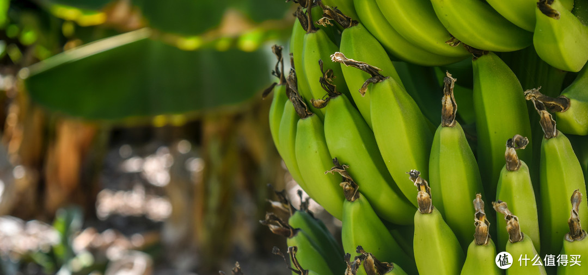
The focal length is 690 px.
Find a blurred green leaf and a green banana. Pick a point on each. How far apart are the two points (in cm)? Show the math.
Blurred green leaf: at (145, 79), depth: about 173.1 cm
Green banana: at (453, 169), depth: about 49.5 cm
Difference in the image plane: about 52.0 cm
Depth difference = 173.1 - 49.5 = 123.6 cm
Straight-line distance = sqrt(difference in the image plane^2 + depth difference^2) = sqrt(52.0^2 + 123.6^2) = 134.1 cm
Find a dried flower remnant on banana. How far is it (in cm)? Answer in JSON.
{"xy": [481, 222], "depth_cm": 46.6}
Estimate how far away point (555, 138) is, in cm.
48.3
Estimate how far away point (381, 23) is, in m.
0.541
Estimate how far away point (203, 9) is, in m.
1.428
